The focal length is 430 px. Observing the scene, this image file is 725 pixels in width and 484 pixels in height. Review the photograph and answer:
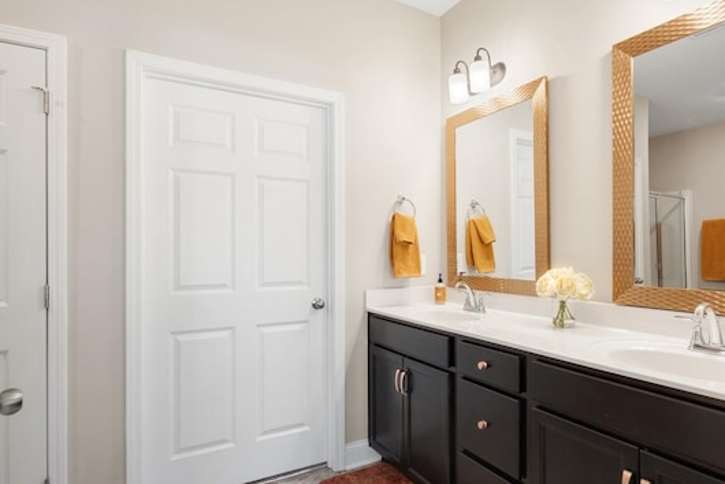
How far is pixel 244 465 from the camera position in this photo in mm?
2177

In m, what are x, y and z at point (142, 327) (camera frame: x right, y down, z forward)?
(-0.98, 0.38, 1.94)

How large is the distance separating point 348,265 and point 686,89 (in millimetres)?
1703

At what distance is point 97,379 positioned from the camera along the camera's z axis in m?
1.85

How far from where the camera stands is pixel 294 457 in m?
2.29

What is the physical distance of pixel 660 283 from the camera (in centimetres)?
157

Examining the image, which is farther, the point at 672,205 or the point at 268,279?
the point at 268,279

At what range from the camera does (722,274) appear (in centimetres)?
139

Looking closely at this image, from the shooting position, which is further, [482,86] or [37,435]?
[482,86]

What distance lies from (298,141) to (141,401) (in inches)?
57.9

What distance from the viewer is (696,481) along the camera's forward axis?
3.13 feet

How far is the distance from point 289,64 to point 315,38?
0.23 metres

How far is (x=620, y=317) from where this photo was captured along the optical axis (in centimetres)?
167

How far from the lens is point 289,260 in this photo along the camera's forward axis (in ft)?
7.58

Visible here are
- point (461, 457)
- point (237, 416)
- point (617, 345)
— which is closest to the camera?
point (617, 345)

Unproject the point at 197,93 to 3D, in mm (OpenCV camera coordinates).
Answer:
(-793, -716, 2120)

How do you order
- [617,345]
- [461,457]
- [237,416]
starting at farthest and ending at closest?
[237,416] > [461,457] > [617,345]

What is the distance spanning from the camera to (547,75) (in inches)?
79.9

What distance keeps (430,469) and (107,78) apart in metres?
2.22

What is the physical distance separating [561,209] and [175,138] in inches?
73.0

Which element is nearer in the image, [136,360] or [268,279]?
[136,360]

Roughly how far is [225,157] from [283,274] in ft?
2.16

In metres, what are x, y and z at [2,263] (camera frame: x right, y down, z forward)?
(-1.36, 0.08, 1.69)
